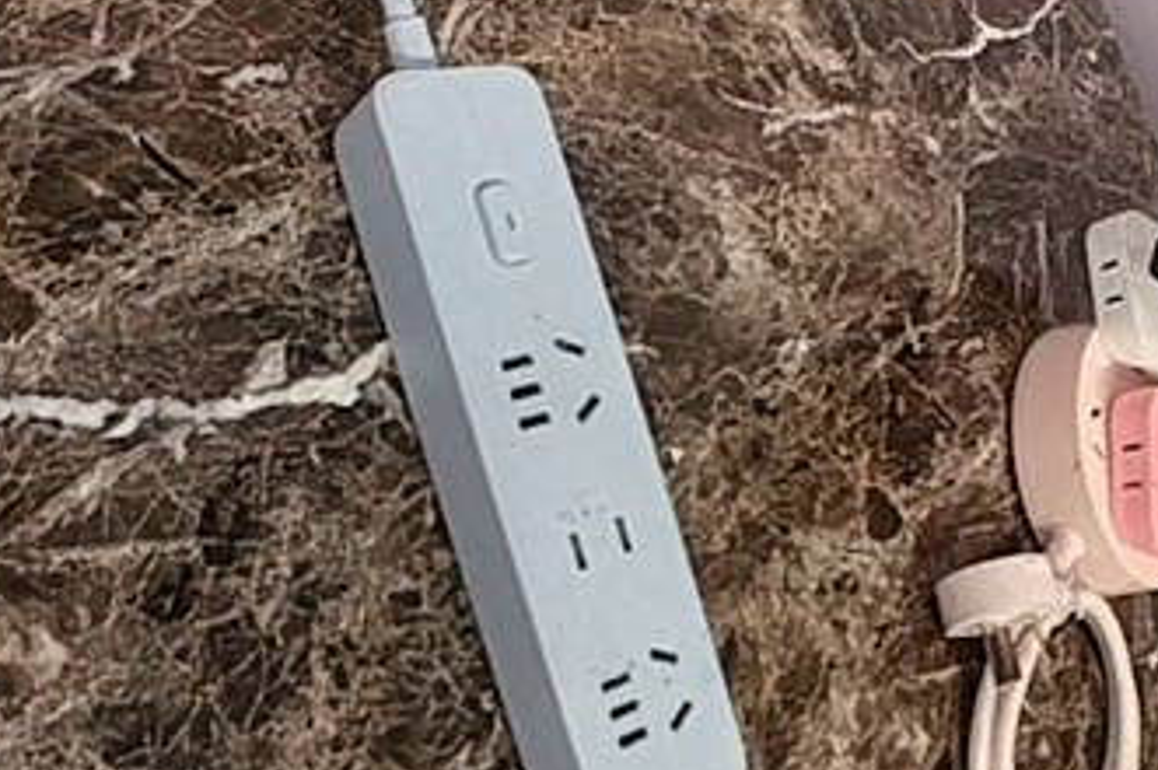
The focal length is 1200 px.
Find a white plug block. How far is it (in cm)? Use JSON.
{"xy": [456, 173], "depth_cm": 24.4}
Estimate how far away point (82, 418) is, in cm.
22.0
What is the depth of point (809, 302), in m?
0.343
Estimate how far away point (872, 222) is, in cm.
36.6
